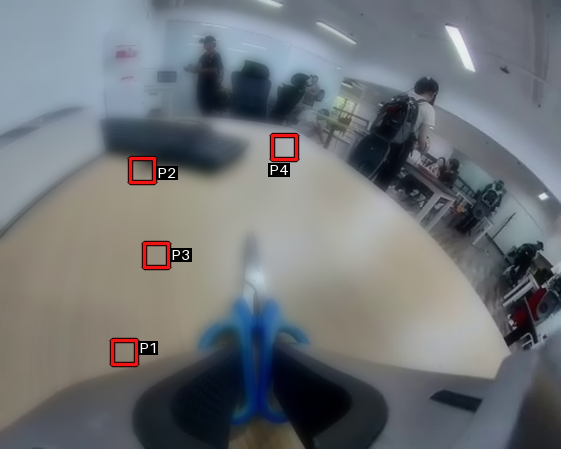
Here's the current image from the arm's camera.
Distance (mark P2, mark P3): 16.8 cm
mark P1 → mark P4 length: 48.6 cm
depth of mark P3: 12.4 cm
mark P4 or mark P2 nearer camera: mark P2
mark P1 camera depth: 6.5 cm
